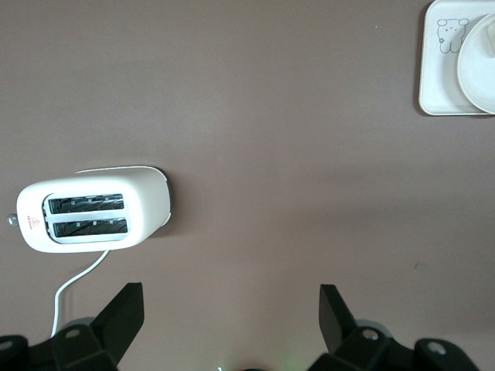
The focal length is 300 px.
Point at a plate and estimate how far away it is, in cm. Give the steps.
Position in the image: (476, 54)
Endpoints: (476, 25), (476, 106)
Size in the image = 106 - 25 = 81 px
True size ≈ 15.3 cm
Distance from the camera = focal length * true size / size in the image = 300 * 15.3 / 81 = 56.7 cm
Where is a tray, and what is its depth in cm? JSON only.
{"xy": [442, 98], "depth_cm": 60.3}
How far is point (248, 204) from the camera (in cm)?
65.2
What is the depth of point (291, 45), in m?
0.60
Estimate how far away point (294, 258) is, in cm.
66.9
